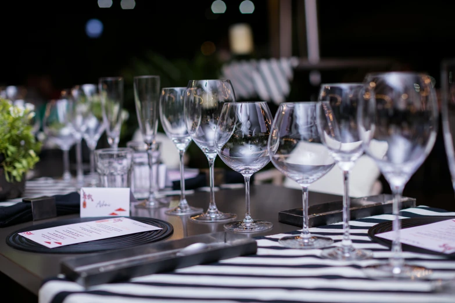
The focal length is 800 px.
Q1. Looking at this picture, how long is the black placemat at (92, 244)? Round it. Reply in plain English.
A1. It comes to about 24 cm.

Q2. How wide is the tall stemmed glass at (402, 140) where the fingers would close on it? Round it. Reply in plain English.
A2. Maybe 8 cm.

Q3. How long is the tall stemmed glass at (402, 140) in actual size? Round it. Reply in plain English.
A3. around 25 cm

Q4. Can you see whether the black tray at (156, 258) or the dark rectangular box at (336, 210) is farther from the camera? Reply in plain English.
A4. I think the dark rectangular box.

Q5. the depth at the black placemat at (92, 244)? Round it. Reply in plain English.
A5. That's 112 cm.

